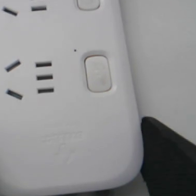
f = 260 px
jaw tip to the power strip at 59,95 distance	1.0 inches
